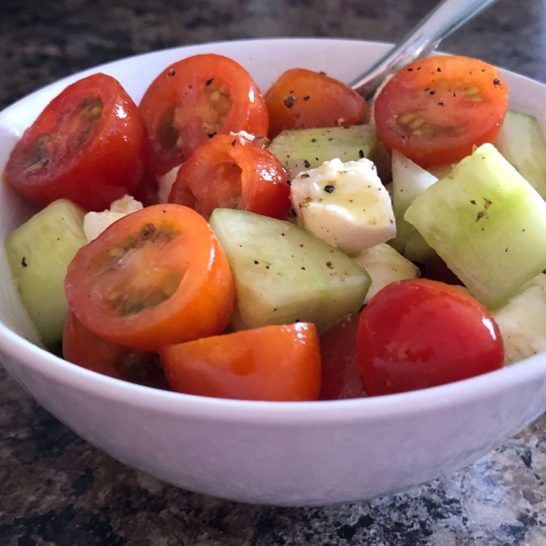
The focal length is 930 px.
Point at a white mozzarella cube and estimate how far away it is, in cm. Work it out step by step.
Position in the image: (344, 205)
Endpoints: (295, 177), (395, 234)
Size in the image = sqrt((395 - 295)^2 + (234 - 177)^2) = 115 px
Actual size ≈ 2.1 cm
Depth = focal length * actual size / size in the image = 930 * 2.1 / 115 = 17.0 cm
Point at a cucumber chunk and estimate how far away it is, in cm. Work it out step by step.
Position in the image: (287, 272)
Endpoints: (210, 225), (358, 310)
Size in the image = sqrt((358 - 210)^2 + (310 - 225)^2) = 171 px
Actual size ≈ 3.0 cm
Depth = focal length * actual size / size in the image = 930 * 3.0 / 171 = 16.3 cm
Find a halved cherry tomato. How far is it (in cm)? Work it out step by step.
Position in the image: (152, 279)
Endpoints: (66, 290), (228, 270)
Size in the image = sqrt((228 - 66)^2 + (290 - 270)^2) = 163 px
Actual size ≈ 2.8 cm
Depth = focal length * actual size / size in the image = 930 * 2.8 / 163 = 16.0 cm
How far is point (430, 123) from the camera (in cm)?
19.2
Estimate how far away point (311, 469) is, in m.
0.138
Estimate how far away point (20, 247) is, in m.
0.185
